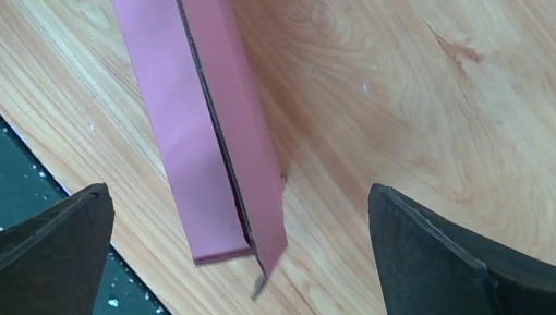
Give me the range from the camera to point (543, 180).
about 0.227 m
Given 0.2 m, is point (71, 157) nearer the camera than that?
no
Measure how far point (252, 275) and point (543, 180) are from each other.
about 0.150 m
i need the depth for point (419, 80)
about 0.221 m
So how far away from us is point (324, 297) in this picture?
about 0.254 m
